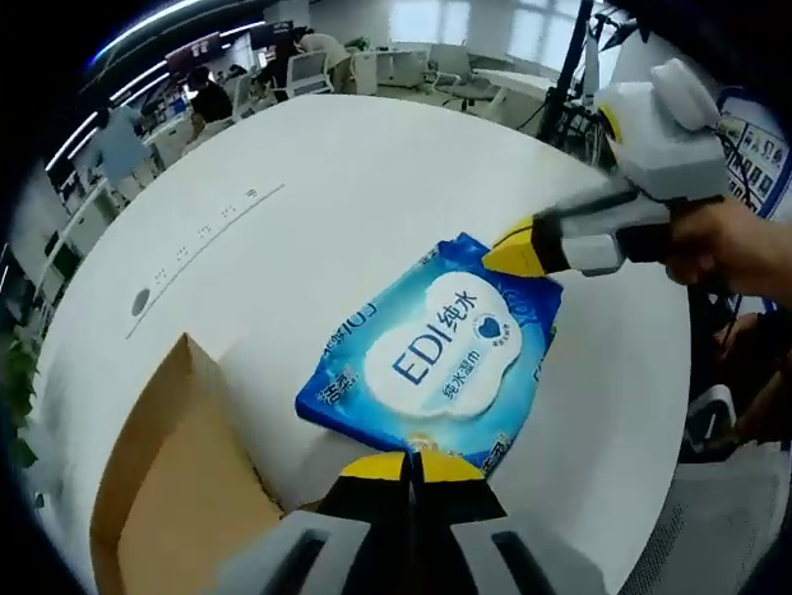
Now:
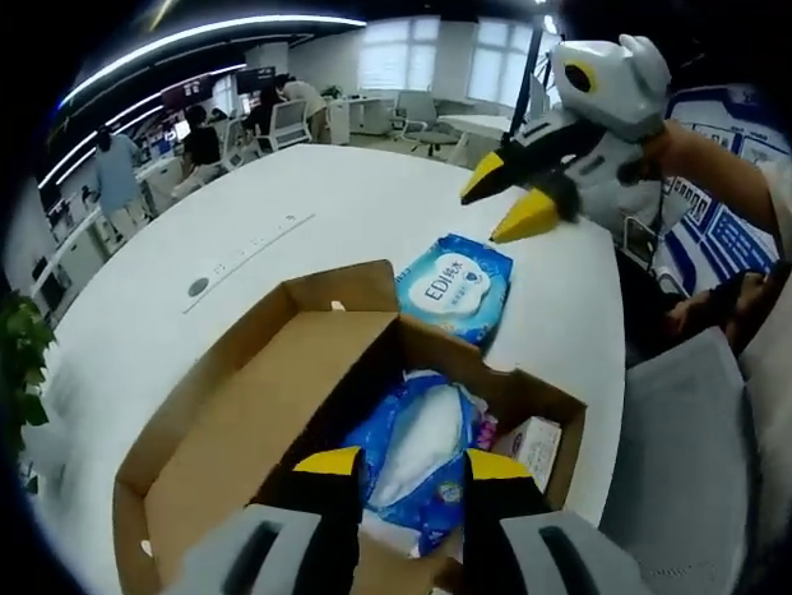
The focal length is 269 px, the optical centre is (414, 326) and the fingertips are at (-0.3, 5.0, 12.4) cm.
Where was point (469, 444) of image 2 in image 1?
out of view
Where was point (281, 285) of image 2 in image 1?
[182, 338]
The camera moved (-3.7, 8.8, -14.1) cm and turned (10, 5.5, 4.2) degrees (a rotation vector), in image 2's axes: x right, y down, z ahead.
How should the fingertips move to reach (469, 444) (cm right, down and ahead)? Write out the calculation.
In image 1: out of view, so can't triangulate
Estimated depth: about 16.6 cm
Right of the camera: about 3.8 cm
Down from the camera: about 8.0 cm
Offset = (right, down, depth) - fingertips = (3.8, 8.0, 16.6) - (-0.3, 5.0, 12.4) = (4.1, 3.0, 4.2) cm
Between the fingers? no
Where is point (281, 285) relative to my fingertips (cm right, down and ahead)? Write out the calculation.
In image 1: (182, 338)
Lens distortion: too large to triangulate
Estimated depth: about 26.4 cm
Right of the camera: about -14.4 cm
Down from the camera: about -4.4 cm
Offset = (right, down, depth) - fingertips = (-14.4, -4.4, 26.4) - (-0.3, 5.0, 12.4) = (-14.1, -9.4, 14.0) cm
Between the fingers? no
